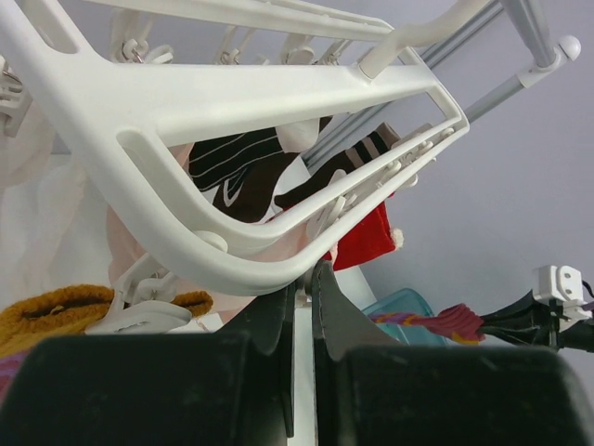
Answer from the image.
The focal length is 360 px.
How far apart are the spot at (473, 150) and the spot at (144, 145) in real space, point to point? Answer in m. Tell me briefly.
It's about 0.762 m.
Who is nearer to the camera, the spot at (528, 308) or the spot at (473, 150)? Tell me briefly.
The spot at (528, 308) is in front.
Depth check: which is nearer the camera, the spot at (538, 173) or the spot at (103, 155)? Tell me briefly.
The spot at (103, 155) is in front.
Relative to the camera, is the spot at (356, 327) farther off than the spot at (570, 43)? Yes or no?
no
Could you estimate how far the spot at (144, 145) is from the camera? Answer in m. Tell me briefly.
It's roughly 0.086 m from the lens.
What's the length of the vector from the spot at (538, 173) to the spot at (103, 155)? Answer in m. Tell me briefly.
Roughly 0.770 m.
